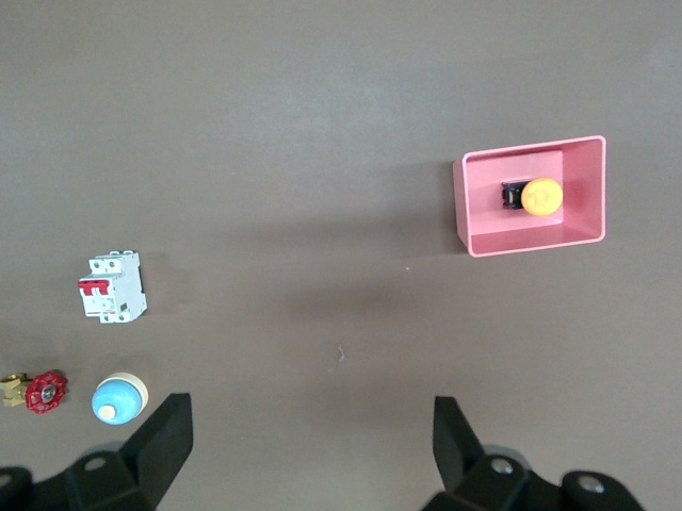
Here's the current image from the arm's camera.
(1) I'd like to know the width of the yellow button at pixel (544, 194). Use cm.
Solution: About 3.9 centimeters
